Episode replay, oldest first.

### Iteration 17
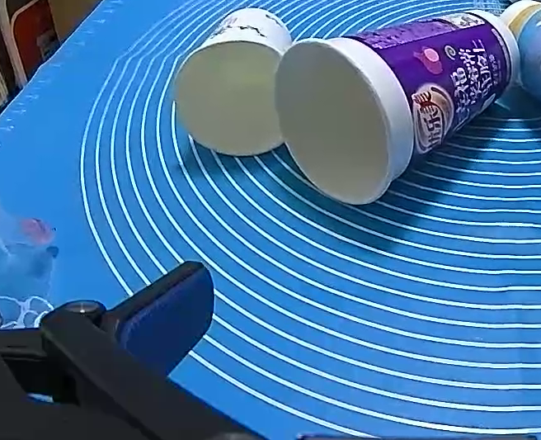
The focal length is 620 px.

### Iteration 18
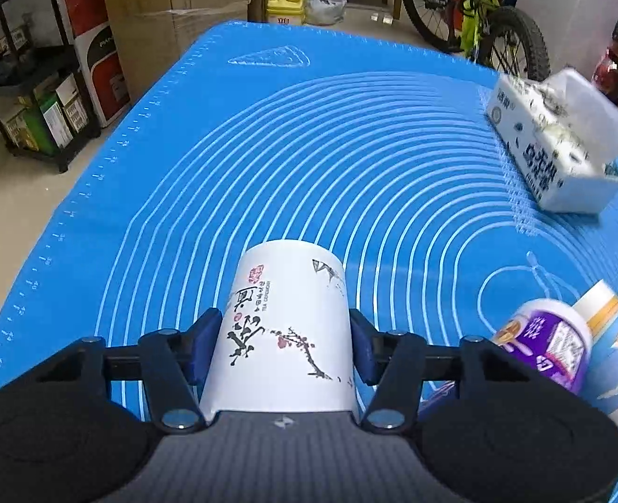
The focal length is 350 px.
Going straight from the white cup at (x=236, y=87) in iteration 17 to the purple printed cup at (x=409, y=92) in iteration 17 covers 97 mm.

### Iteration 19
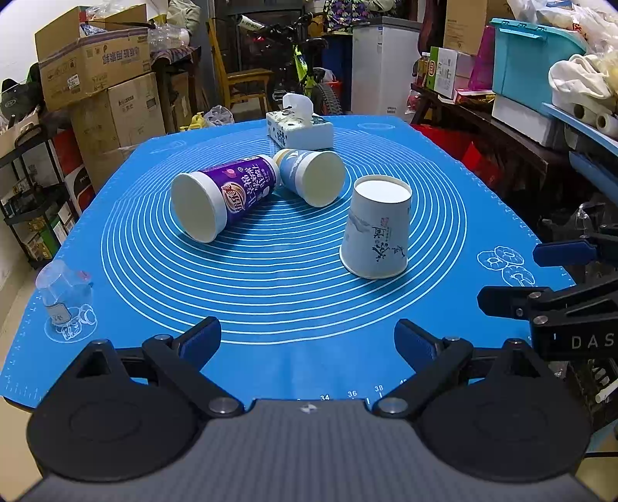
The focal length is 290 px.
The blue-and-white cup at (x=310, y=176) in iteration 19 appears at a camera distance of 327 mm.
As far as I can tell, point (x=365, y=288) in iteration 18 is 203 mm from the camera.
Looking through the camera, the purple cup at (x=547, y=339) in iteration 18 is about 123 mm away.
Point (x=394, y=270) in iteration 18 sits 211 mm from the camera.
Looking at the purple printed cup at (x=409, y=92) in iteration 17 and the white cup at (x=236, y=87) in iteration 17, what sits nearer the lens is the purple printed cup.
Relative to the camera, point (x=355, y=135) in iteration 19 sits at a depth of 571 mm.
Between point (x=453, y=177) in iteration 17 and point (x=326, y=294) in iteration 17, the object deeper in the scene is point (x=453, y=177) in iteration 17.
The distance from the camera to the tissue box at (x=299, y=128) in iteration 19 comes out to 463 mm.
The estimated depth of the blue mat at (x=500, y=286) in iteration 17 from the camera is 252 mm.
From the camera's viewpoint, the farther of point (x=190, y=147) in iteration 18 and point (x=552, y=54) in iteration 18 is point (x=552, y=54) in iteration 18.
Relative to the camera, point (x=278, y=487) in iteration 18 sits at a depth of 45 mm.
